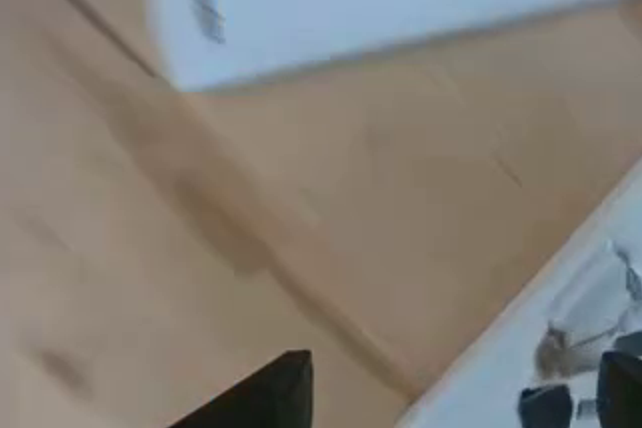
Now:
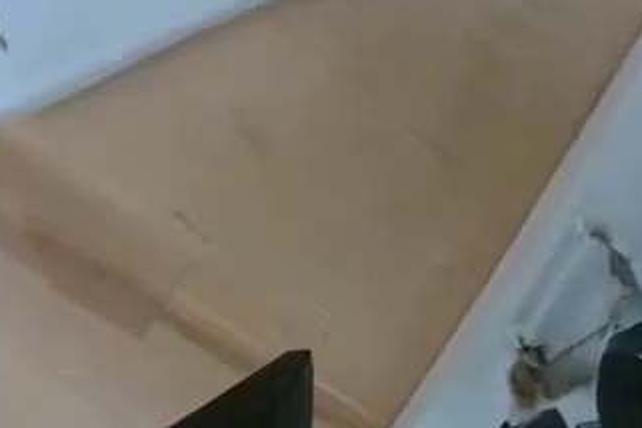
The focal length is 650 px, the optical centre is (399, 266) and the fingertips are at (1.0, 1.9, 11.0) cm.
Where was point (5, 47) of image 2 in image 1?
[220, 42]
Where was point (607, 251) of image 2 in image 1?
[625, 269]
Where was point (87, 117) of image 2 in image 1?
[252, 105]
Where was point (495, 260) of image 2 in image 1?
[539, 265]
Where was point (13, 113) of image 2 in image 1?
[208, 91]
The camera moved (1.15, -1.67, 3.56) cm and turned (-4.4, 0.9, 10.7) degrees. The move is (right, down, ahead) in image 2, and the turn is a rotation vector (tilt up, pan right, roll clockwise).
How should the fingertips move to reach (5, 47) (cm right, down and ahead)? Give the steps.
In image 1: (220, 42)
Lens distortion: small
Corrected for the turn = (220, 42) rotated by (4.4, -0.9, -10.7) degrees = (159, 23)
Parallax in x = 159 - 5 = 154 px
Pixels from centre = 159 - 399 = -240 px
Depth = (focal length * move right - pixels from centre * move ahead) / parallax = (650 * 1.15 - (-240) * 3.56) / 154 = (747.5 - (-854.4)) / 154 = 1601.9 / 154 = 10.4 cm
Right of the camera = (x - centre x) * depth / focal length = (5 - 399) * 10.4 / 650 = -6.3 cm
Down from the camera = (y - centre y) * depth / focal length = (47 - 266) * 10.4 / 650 = -3.5 cm
From the fingertips = (right, down, depth) - fingertips = (-6.3, -3.5, 10.4) - (1.0, 1.9, 11.0) = (-7.3, -5.4, -0.6) cm
Is that point where the fingertips would close? no
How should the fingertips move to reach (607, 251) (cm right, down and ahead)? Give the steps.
In image 1: (625, 269)
Lens distortion: small
Corrected for the turn = (625, 269) rotated by (4.4, -0.9, -10.7) degrees = (607, 178)
Parallax in y = 178 - 251 = -73 px
Pixels from centre = 178 - 266 = -88 px
Depth = (focal length * move down - pixels from centre * move ahead) / parallax = (650 * (-1.67) - (-88) * 3.56) / (-73) = (-1085.5 - (-313.28)) / (-73) = -772.22 / (-73) = 10.6 cm
Right of the camera = (x - centre x) * depth / focal length = (607 - 399) * 10.6 / 650 = 3.4 cm
Down from the camera = (y - centre y) * depth / focal length = (251 - 266) * 10.6 / 650 = -0.2 cm
From the fingertips = (right, down, depth) - fingertips = (3.4, -0.2, 10.6) - (1.0, 1.9, 11.0) = (2.4, -2.1, -0.4) cm
Is that point where the fingertips would close? no
